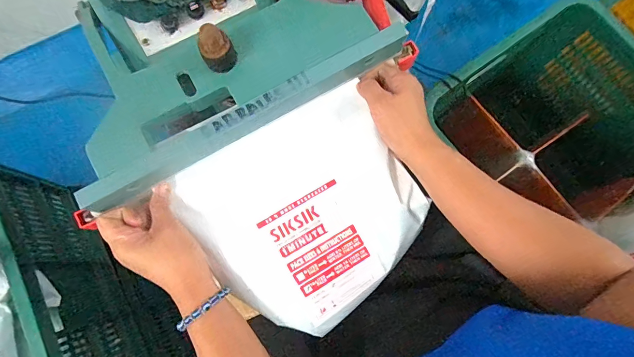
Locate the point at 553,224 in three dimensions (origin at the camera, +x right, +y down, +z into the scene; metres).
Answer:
(0.217, 0.042, 0.341)

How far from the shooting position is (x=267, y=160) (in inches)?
16.27

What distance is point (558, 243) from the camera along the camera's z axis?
0.334 metres

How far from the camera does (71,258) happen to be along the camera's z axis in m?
0.630

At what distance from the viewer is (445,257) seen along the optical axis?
17.50 inches

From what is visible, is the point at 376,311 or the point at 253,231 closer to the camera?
the point at 253,231

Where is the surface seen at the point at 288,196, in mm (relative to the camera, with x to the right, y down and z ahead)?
(-31, 19, 398)

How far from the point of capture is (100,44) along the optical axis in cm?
37.4

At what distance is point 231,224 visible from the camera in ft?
1.289

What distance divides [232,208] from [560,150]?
0.744 m

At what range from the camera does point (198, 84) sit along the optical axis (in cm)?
36.8

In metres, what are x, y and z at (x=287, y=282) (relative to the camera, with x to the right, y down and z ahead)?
(-0.031, 0.107, 0.385)

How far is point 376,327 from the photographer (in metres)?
0.430

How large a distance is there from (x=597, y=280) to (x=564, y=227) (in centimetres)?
5.0

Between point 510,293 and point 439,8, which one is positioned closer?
point 510,293

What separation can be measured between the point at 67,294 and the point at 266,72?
48.8cm

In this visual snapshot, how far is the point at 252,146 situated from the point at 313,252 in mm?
136

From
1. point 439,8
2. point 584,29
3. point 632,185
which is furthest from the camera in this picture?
point 439,8

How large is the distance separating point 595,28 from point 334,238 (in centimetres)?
59.1

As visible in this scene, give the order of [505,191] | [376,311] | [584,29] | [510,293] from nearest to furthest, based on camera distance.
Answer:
1. [505,191]
2. [510,293]
3. [376,311]
4. [584,29]

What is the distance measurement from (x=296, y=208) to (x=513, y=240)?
212mm

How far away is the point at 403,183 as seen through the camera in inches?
15.95

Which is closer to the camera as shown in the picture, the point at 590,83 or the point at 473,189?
the point at 473,189
